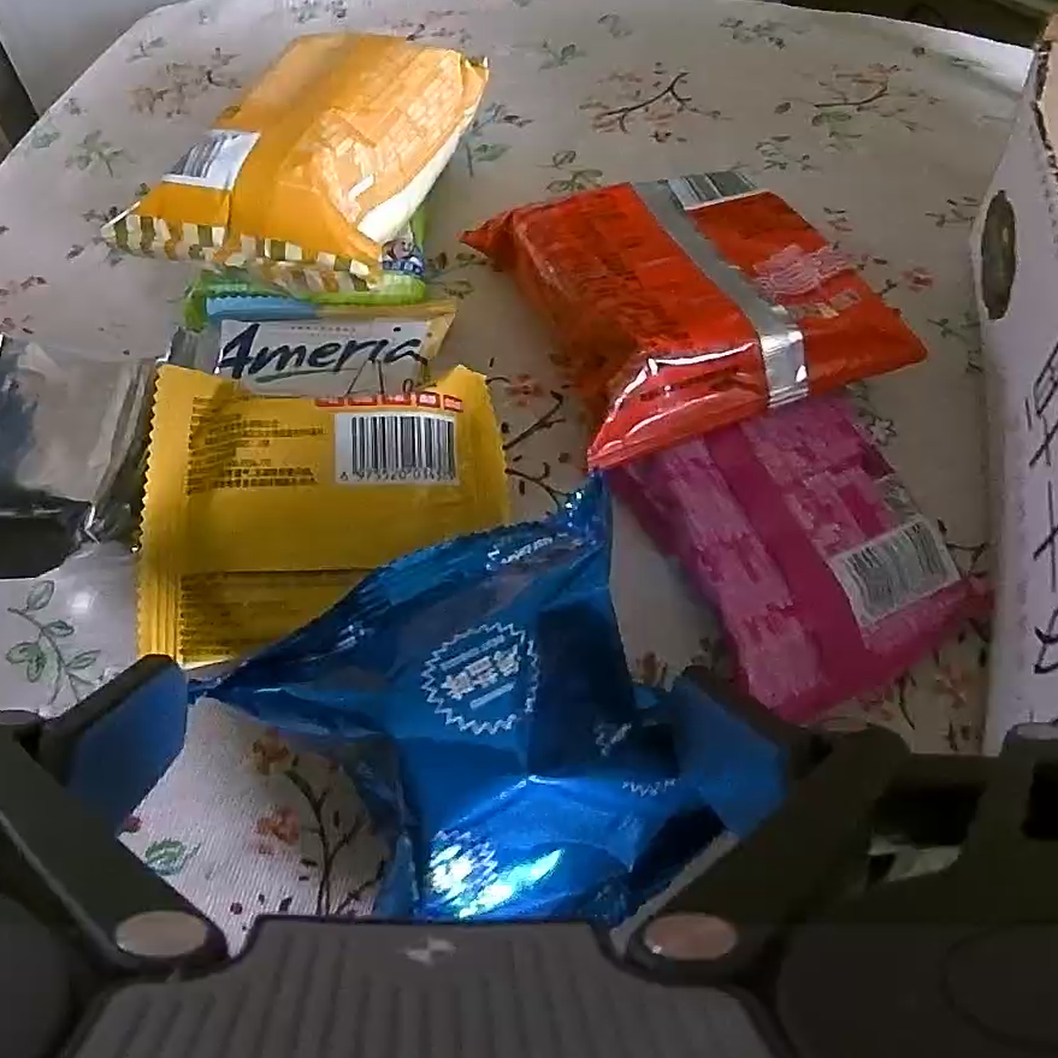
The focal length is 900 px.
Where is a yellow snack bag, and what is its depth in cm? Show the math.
Pixel: (276, 498)
Endpoints: (142, 515), (506, 518)
Span in the image = sqrt((506 - 142)^2 + (518 - 515)^2) = 364 px
Real span: about 8.2 cm
Distance from the camera = focal length * real span / span in the image = 900 * 8.2 / 364 = 20.3 cm
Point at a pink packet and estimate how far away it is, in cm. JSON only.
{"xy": [785, 515], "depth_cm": 19.0}
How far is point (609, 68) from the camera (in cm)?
31.8
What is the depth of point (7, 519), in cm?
17.8
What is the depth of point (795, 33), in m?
0.33
